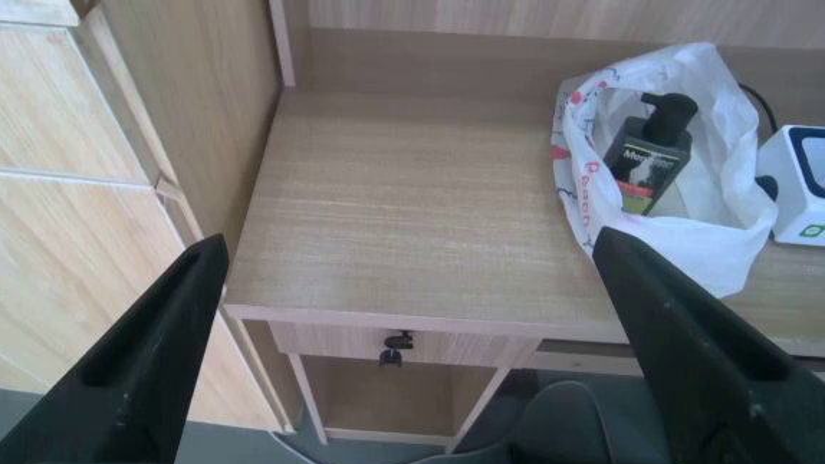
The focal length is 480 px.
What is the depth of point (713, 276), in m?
0.415
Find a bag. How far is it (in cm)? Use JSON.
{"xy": [725, 239], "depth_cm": 38.6}
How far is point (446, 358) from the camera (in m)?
0.553
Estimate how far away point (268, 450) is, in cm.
106.1
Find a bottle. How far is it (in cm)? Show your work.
Pixel: (647, 157)
Opposite edges: (621, 129), (680, 169)
Span in pixels = √((680 - 621)² + (169 - 129)²) = 71 px
Actual span ≈ 6.7 cm
Distance = focal length × actual span / span in pixels = 480 × 6.7 / 71 = 45.3 cm
